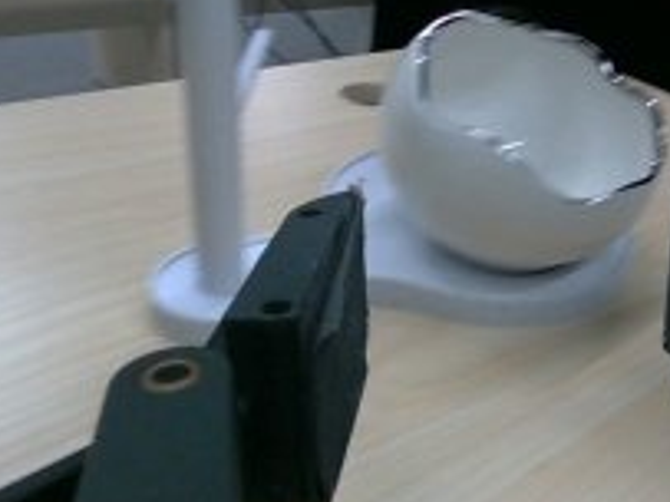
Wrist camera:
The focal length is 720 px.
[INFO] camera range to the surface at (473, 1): 141 centimetres
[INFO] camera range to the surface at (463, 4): 140 centimetres
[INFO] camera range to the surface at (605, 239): 30 centimetres
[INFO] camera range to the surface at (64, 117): 49 centimetres
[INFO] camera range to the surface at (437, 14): 149 centimetres
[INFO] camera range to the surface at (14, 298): 33 centimetres
